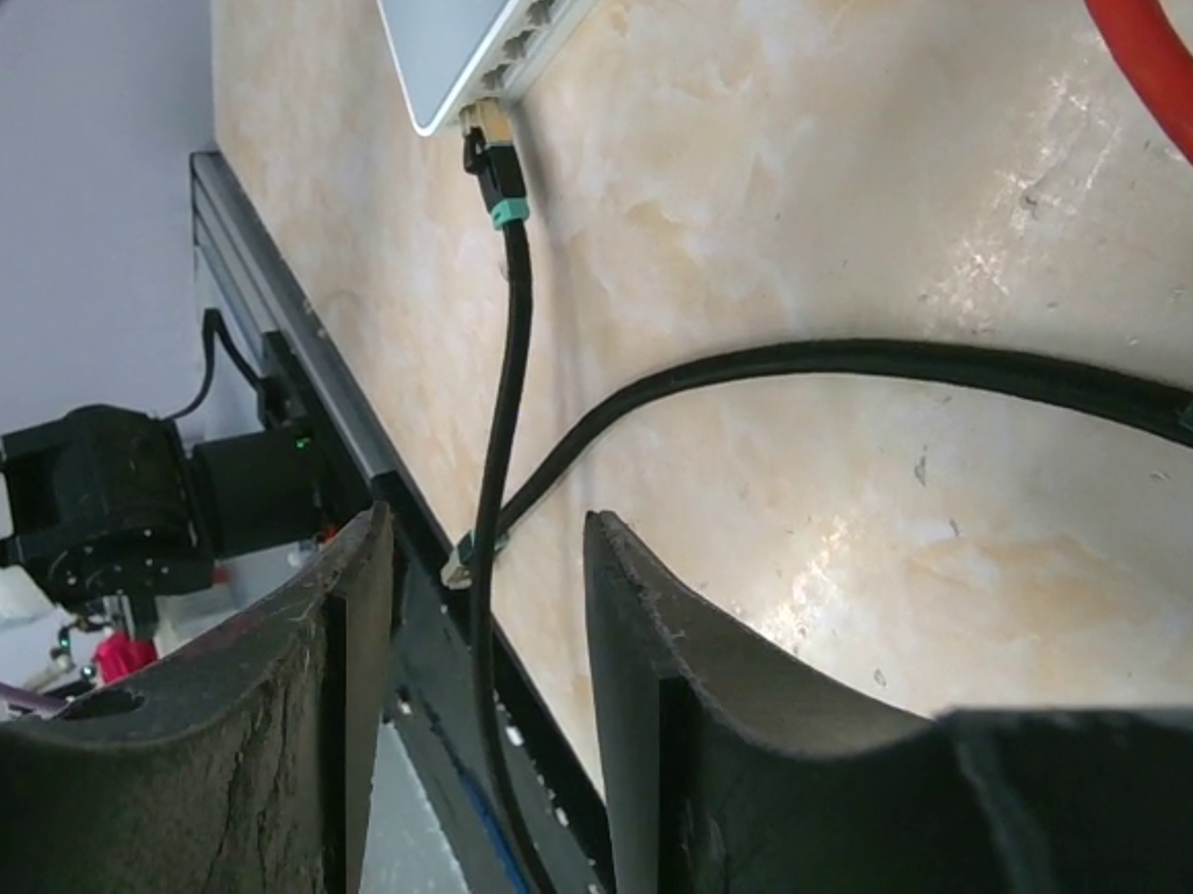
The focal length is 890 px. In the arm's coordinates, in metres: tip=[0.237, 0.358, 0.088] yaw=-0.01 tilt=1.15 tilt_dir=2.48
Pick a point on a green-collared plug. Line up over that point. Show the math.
Green-collared plug: at (493, 163)
Going straight down, the gripper lands at: (805, 457)
Error right in the picture ≈ -0.104 m
Error up in the picture ≈ 0.057 m
Picture right, in the arm's axes = (cos(yaw), sin(yaw)) = (cos(-0.01), sin(-0.01)) = (1.000, -0.010)
Picture up, in the arm's axes = (-sin(yaw), cos(yaw)) = (0.010, 1.000)
Move = error right × picture right + error up × picture up = -0.104 × (1.000, -0.010) + 0.057 × (0.010, 1.000) = (-0.103, 0.058) m
Goal = tip + move = (0.237, 0.358) + (-0.103, 0.058) = (0.134, 0.416) m
Length of the move = √((-0.103)² + 0.058²) = 0.118 m
Already lined up (within 0.02 m)? 0.118 ≥ 0.02, so no
